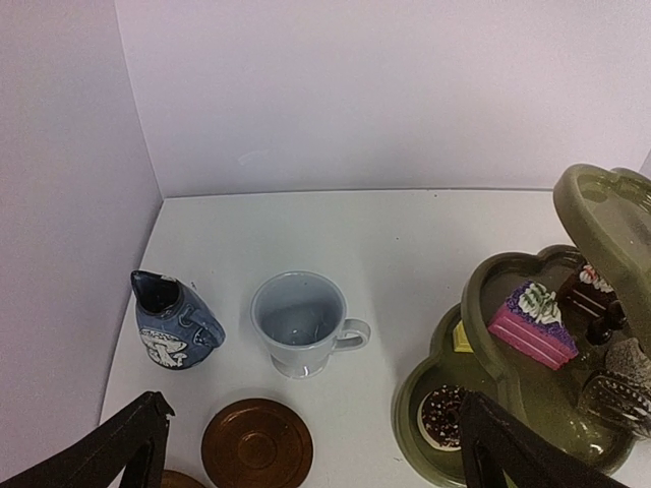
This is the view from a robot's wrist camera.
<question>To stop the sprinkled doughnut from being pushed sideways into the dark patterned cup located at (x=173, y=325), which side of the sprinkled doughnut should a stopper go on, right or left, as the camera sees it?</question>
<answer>left</answer>
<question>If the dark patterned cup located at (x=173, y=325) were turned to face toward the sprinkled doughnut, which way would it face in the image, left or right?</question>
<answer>right</answer>
